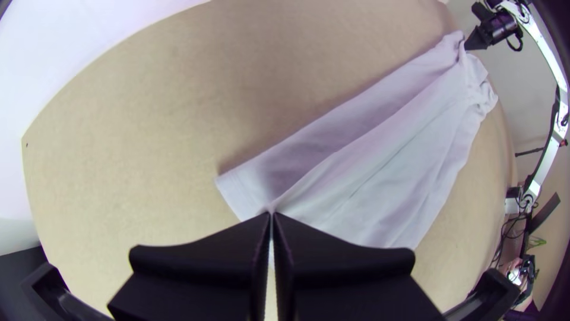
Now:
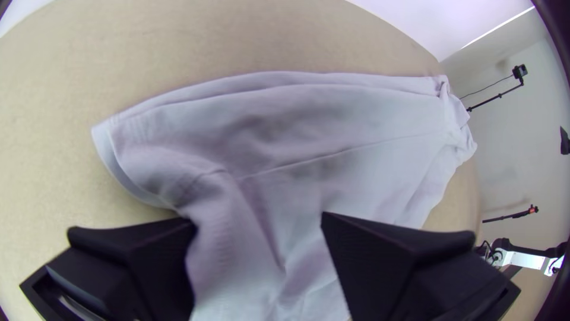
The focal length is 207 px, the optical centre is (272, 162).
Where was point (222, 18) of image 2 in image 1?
[268, 61]
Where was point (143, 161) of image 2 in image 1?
[270, 205]
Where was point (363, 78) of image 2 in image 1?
[391, 78]
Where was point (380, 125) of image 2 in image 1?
[410, 119]
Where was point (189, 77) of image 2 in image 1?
[270, 130]
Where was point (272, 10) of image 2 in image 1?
[302, 34]
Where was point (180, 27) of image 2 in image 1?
[239, 83]
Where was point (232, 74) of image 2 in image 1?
[299, 116]
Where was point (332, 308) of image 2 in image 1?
hidden
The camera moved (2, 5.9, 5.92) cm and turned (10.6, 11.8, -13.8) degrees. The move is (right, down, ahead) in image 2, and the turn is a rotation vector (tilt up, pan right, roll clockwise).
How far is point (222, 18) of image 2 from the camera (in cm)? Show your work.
In image 1: (268, 61)
Lens distortion: too large to triangulate
Depth ~ 14.5 cm
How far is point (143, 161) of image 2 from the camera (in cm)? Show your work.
In image 1: (270, 205)
Lens distortion: too large to triangulate
Depth ~ 9.1 cm
